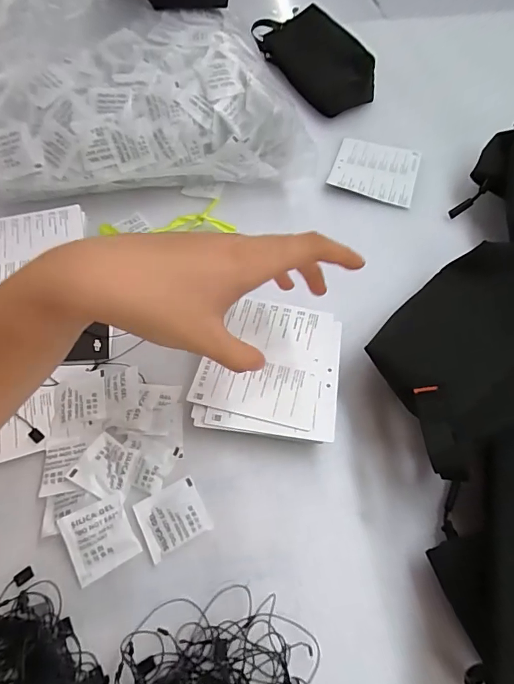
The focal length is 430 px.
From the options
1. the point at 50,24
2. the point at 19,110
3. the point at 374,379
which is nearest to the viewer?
the point at 374,379

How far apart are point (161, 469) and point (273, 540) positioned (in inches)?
3.50

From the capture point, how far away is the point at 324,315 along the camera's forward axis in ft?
1.15

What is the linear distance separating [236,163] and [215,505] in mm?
325

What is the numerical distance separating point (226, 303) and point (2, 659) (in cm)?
23.1

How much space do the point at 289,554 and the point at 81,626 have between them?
0.429 ft

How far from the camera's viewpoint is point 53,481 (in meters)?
0.29

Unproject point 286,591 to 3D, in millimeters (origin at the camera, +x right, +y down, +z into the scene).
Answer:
(18, 156, 268)

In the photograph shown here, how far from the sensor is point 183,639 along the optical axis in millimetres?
248

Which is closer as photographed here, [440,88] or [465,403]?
[465,403]

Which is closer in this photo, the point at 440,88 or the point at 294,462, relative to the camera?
the point at 294,462

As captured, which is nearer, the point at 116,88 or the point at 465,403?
the point at 465,403

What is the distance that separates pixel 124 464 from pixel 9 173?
299 mm

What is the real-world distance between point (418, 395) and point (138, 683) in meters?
0.23

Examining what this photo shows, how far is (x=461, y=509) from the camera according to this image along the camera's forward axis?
0.924 ft

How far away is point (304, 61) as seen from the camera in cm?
60.8

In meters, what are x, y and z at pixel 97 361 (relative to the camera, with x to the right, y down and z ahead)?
(-0.129, 0.016, 0.349)

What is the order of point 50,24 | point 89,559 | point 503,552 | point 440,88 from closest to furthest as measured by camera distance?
1. point 503,552
2. point 89,559
3. point 50,24
4. point 440,88

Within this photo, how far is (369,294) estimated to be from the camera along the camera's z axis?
468mm

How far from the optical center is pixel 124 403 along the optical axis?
0.31 meters

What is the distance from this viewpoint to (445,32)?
2.361ft

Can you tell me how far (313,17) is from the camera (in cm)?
60.7

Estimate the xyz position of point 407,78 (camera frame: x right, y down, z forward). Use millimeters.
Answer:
(263, -463, 755)
